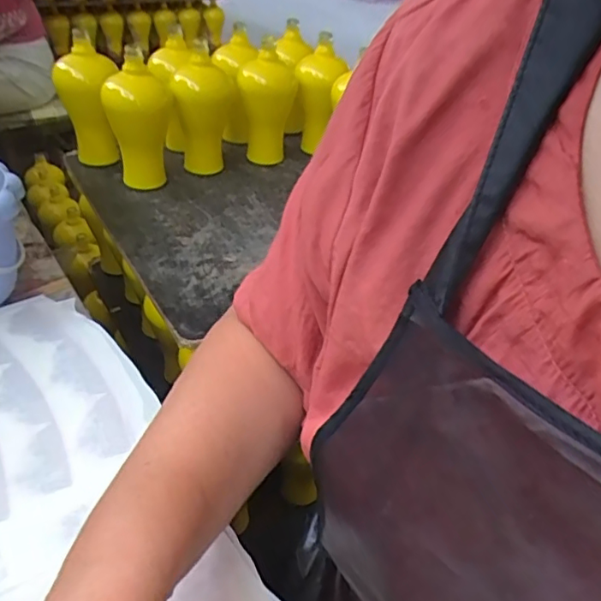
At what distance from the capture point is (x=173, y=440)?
28.7cm

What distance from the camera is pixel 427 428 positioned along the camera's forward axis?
0.722 ft

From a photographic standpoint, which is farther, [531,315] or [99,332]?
[99,332]

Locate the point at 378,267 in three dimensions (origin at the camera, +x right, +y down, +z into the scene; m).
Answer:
(0.034, -0.014, 0.247)

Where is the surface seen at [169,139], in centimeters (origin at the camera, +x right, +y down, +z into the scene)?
(-24.1, -29.6, 103.2)

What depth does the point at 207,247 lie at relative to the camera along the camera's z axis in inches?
31.98

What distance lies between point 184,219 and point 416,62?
0.707m

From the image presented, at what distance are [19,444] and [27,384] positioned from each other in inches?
2.51

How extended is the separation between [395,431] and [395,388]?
0.018 metres

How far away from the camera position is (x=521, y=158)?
206mm

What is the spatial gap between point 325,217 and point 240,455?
0.143 meters

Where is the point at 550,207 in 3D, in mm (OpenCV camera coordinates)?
(89, -33, 200)

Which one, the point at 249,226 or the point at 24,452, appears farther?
the point at 249,226

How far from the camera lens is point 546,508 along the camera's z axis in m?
0.193

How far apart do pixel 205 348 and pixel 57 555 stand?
6.20 inches

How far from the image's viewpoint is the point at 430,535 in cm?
22.1

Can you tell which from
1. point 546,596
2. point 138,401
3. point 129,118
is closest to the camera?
point 546,596

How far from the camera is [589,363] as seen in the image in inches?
7.53

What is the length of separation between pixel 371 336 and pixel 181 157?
96.4 cm

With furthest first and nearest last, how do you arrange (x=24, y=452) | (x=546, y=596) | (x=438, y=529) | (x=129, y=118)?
(x=129, y=118) → (x=24, y=452) → (x=438, y=529) → (x=546, y=596)

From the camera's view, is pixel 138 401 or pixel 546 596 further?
pixel 138 401

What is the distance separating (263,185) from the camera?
999 mm

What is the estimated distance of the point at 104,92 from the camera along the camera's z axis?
922mm
